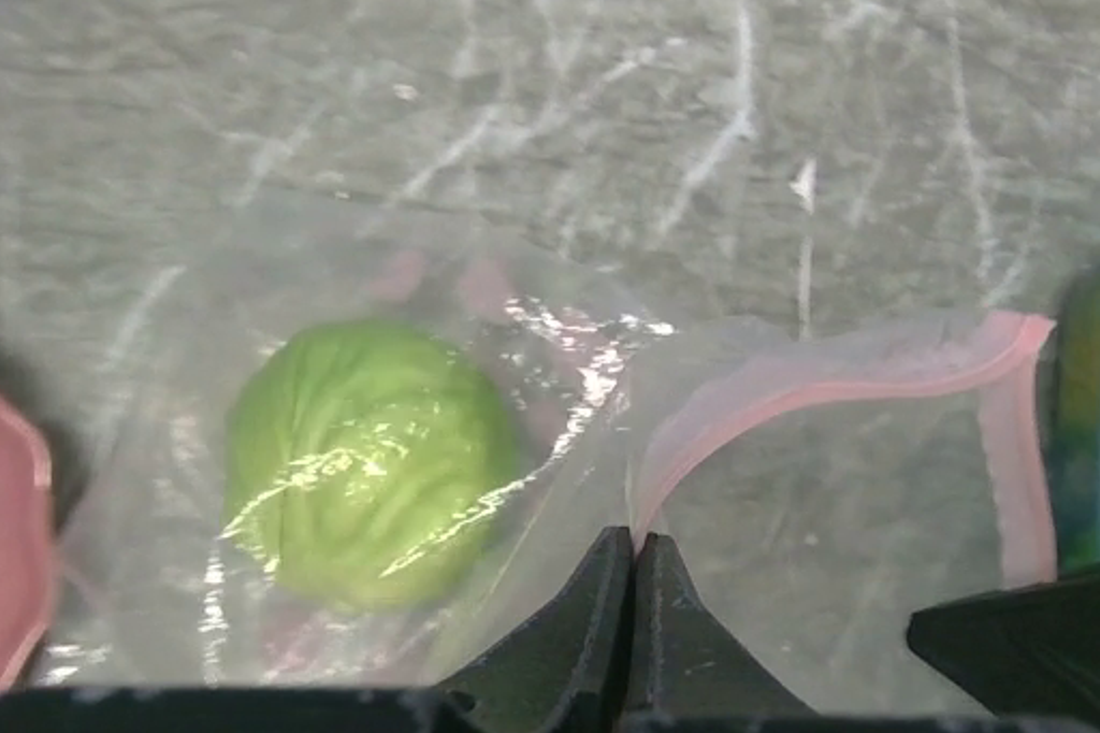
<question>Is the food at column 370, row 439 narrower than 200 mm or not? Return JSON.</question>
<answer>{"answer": true}</answer>
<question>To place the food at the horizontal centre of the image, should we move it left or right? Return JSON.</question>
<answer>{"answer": "right"}</answer>
